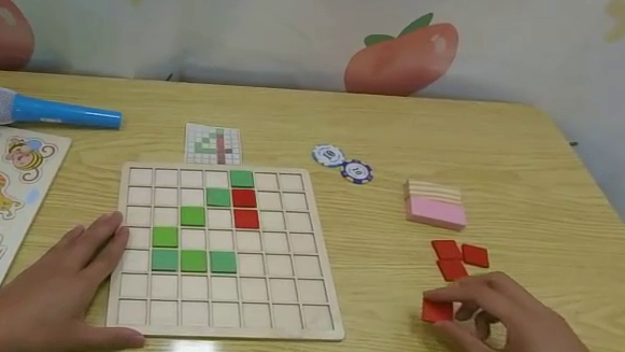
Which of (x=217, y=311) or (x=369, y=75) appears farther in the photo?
(x=369, y=75)

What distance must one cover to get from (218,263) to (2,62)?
0.46 meters

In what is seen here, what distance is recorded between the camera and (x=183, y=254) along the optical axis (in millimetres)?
499

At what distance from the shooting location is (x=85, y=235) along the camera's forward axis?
0.46 metres

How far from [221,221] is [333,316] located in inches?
5.95

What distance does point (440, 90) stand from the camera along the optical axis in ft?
2.71

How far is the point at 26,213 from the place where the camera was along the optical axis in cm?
47.2

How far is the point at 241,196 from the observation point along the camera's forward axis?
0.57 m

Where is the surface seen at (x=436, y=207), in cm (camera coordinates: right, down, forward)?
(13.2, 3.9, 62.5)

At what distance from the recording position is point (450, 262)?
595 mm

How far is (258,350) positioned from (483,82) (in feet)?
1.82

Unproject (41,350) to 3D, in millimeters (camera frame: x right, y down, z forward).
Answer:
(-216, 160, 370)

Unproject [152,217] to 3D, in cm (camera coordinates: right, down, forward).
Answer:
(-16.8, 5.1, 51.5)

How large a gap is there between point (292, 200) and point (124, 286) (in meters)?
0.22

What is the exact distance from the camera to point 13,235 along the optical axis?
0.45 metres

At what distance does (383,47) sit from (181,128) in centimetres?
30.7

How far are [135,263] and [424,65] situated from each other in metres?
0.53

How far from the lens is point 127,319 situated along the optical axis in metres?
0.44

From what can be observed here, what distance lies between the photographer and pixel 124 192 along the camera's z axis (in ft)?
1.73
